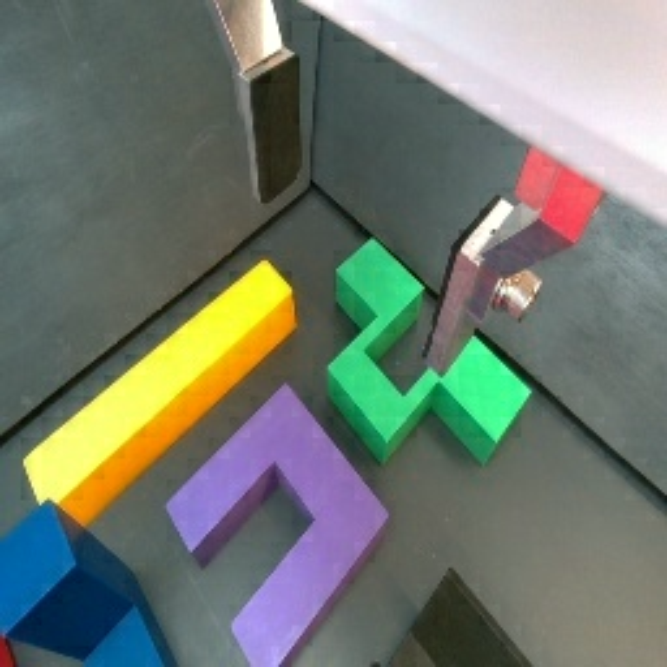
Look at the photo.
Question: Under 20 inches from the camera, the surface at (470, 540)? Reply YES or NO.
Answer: YES.

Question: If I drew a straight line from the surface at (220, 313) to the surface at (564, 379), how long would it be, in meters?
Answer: Roughly 0.268 meters.

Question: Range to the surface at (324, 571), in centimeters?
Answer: Roughly 23.7 centimeters.

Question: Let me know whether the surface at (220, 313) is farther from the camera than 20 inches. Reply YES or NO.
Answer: NO.

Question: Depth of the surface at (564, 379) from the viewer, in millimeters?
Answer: Roughly 314 millimeters.

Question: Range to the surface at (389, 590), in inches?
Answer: Roughly 10.2 inches.

